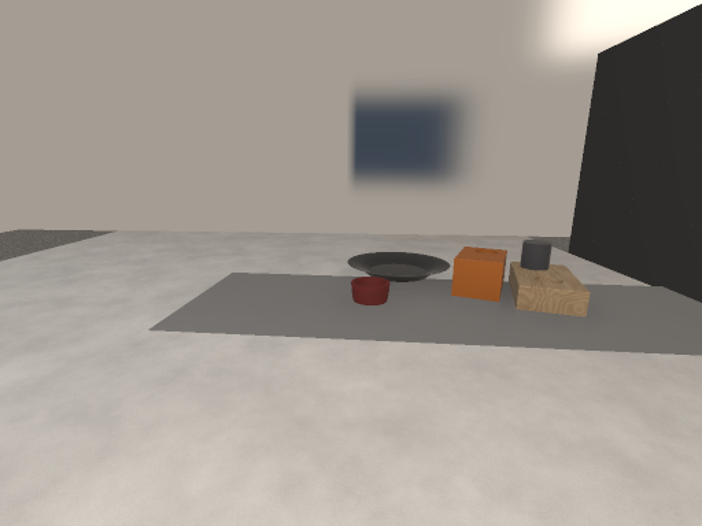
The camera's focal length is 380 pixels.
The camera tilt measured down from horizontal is 14°.
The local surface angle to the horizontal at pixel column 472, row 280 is 90°.
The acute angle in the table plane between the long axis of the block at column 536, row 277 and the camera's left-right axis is 72°.
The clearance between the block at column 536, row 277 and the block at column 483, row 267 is 0.8 centimetres.
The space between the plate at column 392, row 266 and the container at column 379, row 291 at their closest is 3.2 centimetres.
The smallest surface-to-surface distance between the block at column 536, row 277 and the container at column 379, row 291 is 14.5 centimetres.
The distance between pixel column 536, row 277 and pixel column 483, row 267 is 7.0 centimetres.
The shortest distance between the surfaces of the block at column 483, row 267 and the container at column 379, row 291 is 8.2 centimetres.
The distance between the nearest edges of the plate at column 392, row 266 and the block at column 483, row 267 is 1.7 centimetres.
